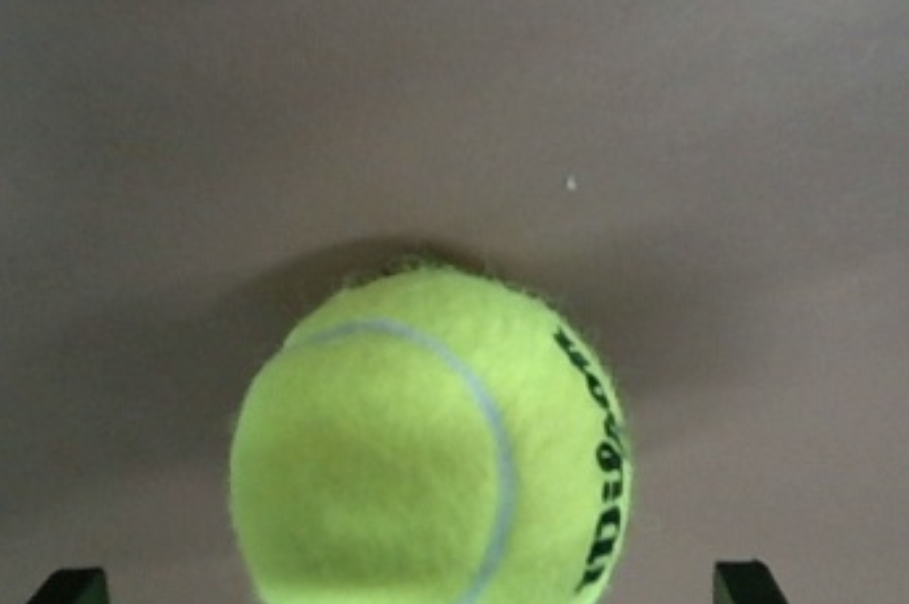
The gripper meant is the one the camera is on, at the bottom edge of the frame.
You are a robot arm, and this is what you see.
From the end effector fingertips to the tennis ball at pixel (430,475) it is 2.4 centimeters.
